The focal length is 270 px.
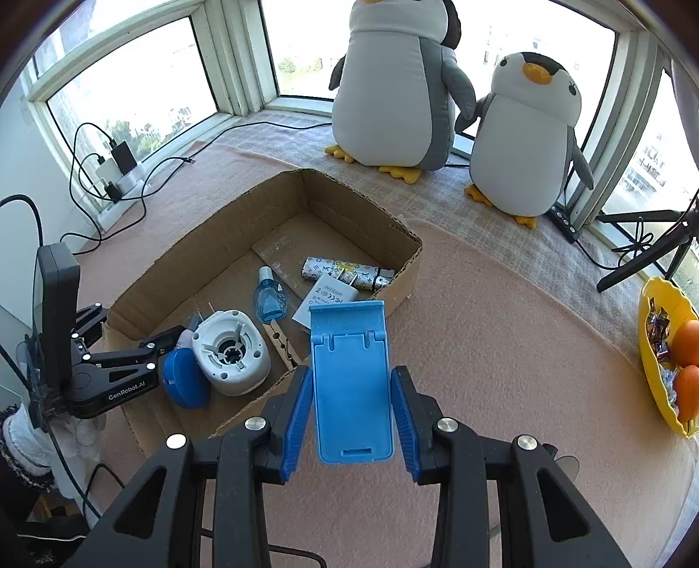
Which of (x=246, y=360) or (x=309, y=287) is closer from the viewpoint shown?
(x=246, y=360)

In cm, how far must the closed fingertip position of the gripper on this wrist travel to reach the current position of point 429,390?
9.8

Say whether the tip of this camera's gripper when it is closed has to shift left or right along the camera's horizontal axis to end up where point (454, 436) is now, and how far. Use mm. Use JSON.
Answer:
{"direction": "right", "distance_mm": 29}

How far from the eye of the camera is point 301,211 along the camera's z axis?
0.293 m

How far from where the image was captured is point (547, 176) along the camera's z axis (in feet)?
0.698

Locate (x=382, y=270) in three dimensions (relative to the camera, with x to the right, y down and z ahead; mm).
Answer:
(28, -29, 236)

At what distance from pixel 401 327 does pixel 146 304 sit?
9.80 inches

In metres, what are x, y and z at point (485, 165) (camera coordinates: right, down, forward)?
(0.157, -0.162, 0.259)

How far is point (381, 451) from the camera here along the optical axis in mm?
105

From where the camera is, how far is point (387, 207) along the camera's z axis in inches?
11.63

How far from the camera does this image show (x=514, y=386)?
0.633 feet

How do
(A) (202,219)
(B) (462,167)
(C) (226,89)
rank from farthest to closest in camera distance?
1. (C) (226,89)
2. (B) (462,167)
3. (A) (202,219)

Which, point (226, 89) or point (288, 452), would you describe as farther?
point (226, 89)

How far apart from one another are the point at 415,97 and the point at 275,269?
0.251 meters

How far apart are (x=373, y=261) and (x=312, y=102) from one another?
446 millimetres

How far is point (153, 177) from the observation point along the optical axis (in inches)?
16.12

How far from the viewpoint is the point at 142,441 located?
13.2 centimetres

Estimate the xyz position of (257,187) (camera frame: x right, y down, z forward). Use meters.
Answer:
(-0.093, -0.115, 0.238)

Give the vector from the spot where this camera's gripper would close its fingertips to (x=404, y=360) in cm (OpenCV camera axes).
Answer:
(4.2, 1.0, 8.3)

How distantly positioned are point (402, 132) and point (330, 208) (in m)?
0.138

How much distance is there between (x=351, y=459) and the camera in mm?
104

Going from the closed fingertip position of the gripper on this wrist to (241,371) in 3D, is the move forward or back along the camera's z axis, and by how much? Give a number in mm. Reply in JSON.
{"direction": "forward", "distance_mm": 37}

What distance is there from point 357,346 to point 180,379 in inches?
5.47

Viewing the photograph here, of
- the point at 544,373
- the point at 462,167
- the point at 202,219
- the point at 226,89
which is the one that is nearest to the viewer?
the point at 544,373

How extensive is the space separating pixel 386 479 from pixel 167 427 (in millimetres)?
184

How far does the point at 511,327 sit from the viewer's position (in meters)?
0.218

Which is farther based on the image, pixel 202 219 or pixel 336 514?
pixel 202 219
